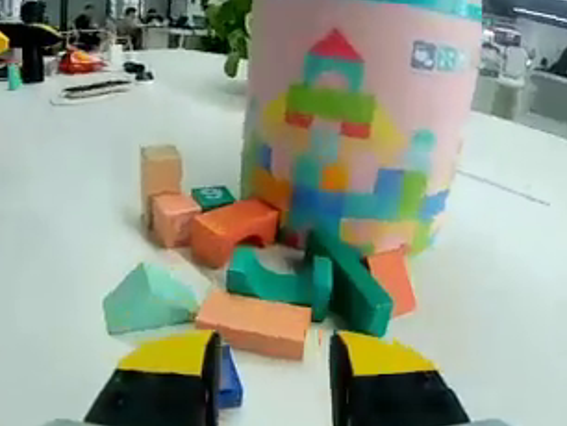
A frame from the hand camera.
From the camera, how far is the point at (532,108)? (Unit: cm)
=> 222.6 cm from the camera.
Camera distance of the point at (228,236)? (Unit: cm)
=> The point at (228,236) sits about 25.9 cm away.
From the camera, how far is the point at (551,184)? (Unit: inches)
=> The depth is 19.1 in.
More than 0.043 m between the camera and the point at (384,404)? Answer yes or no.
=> Yes.
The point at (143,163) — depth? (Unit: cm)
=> Somewhere near 28.4 cm.
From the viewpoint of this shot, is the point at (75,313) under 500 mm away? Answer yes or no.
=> Yes.
